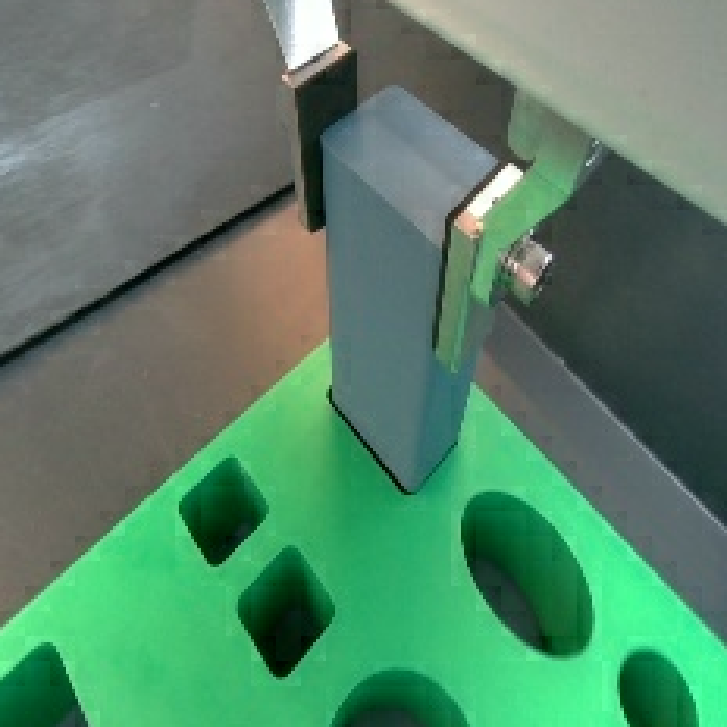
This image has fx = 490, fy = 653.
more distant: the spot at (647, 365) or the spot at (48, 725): the spot at (647, 365)
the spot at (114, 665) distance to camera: 16.2 cm
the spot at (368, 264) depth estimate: 14.2 cm
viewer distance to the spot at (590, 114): 7.2 cm
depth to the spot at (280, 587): 19.7 cm
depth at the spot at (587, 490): 25.8 cm
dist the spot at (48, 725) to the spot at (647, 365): 30.5 cm
